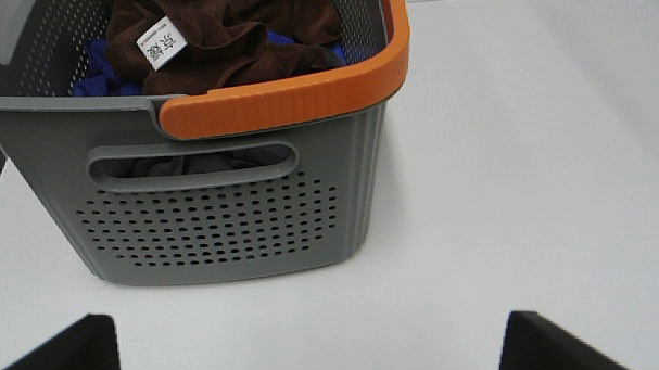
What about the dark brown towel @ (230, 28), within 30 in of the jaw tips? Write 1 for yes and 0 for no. 1
